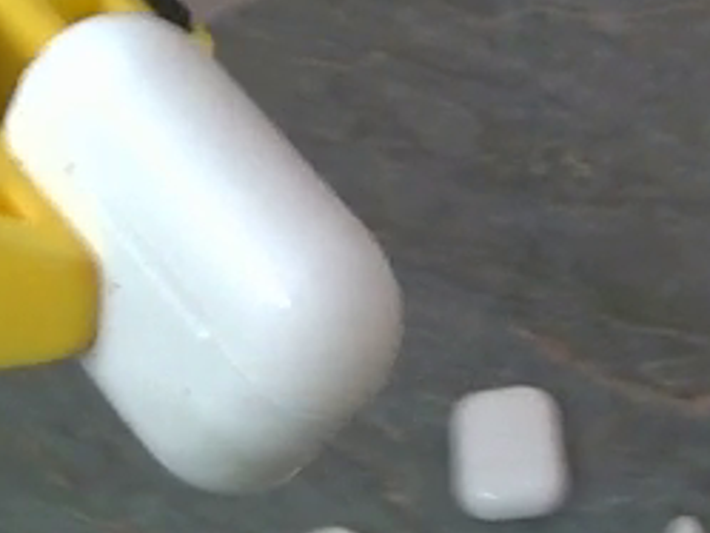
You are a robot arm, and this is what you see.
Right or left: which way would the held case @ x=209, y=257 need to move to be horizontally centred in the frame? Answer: right
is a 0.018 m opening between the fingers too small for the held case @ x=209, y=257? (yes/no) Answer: yes
